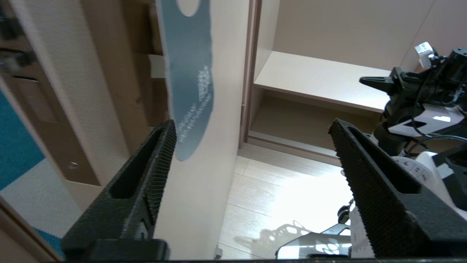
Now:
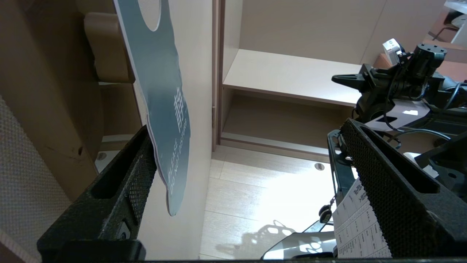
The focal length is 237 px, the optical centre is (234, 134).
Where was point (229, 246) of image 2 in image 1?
[247, 239]
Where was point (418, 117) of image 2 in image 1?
[450, 124]
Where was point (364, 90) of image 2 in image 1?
[392, 93]
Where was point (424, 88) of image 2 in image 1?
[457, 94]
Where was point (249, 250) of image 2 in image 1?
[266, 245]
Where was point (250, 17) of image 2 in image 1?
[285, 20]
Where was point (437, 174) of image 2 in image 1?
[452, 172]
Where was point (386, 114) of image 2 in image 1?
[414, 118]
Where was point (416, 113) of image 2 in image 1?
[449, 119]
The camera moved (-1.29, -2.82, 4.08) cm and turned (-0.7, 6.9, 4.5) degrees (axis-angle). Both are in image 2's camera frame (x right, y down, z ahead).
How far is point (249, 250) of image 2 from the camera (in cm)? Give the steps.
Same point in image 1: (266, 245)
Lens distortion: small
With the camera's turn undone = (266, 245) rotated by (0.7, -6.9, -4.5) degrees = (246, 239)
Disparity in y = 239 - 250 = -11 px
Pixels from centre = 239 - 134 = 105 px
Depth = (focal length × move down - pixels from centre × move ahead) / disparity = (237 × (-2.82) - 105 × 4.08) / (-11) = (-668.34 - 428.4) / (-11) = -1096.74 / (-11) = 99.7 cm
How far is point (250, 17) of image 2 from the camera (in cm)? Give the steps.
Same point in image 1: (285, 20)
Lens distortion: small
With the camera's turn undone = (285, 20) rotated by (0.7, -6.9, -4.5) degrees = (247, 16)
Disparity in x = 247 - 250 = -3 px, too small to triangulate
Depth by eye ≈ 135.6 cm
